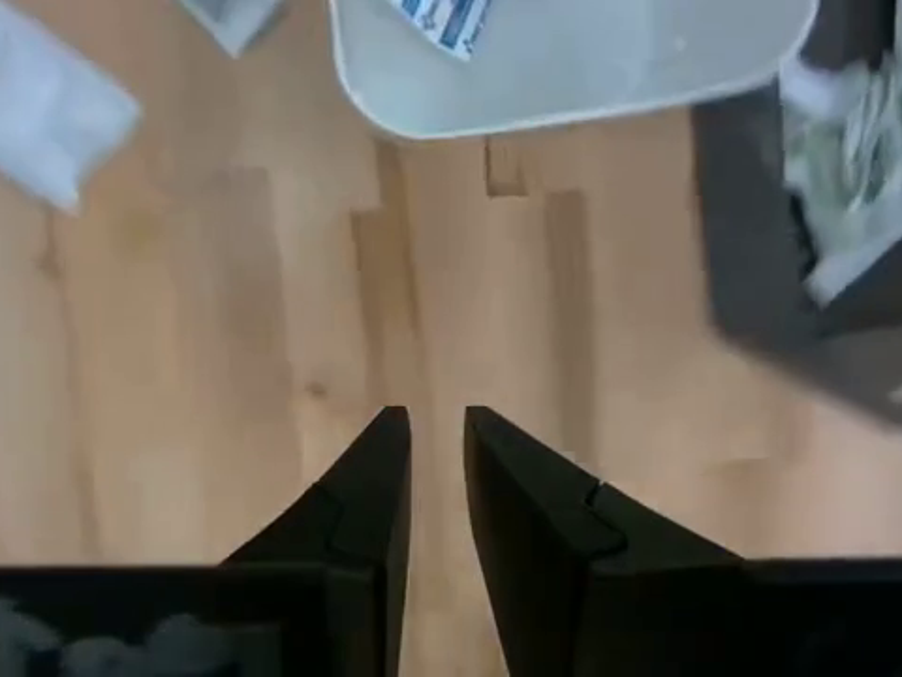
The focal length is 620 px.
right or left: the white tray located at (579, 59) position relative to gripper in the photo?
right
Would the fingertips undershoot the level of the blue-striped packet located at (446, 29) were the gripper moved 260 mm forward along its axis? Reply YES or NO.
NO
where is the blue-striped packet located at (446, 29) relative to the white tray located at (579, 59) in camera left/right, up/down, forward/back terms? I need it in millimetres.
54 mm to the left; 6 mm up; 12 mm back
